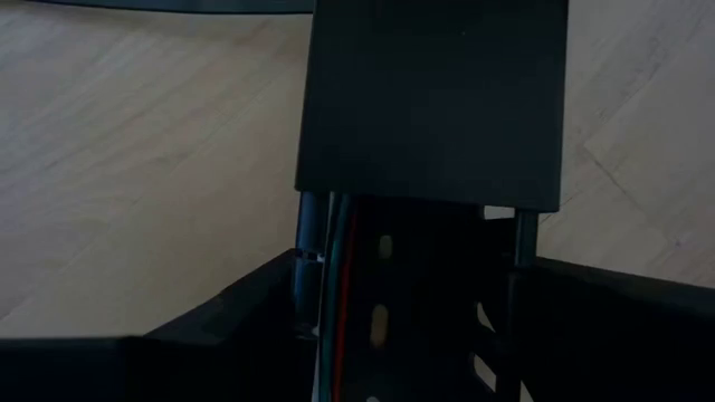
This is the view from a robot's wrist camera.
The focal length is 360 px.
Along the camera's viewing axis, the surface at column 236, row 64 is 11.7 cm out.
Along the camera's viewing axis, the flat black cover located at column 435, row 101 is 7.5 cm out.
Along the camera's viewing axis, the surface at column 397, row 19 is 7.7 cm out.
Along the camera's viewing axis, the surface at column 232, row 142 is 11.6 cm out.
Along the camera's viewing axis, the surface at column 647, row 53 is 12.7 cm out.
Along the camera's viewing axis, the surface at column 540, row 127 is 7.5 cm out.
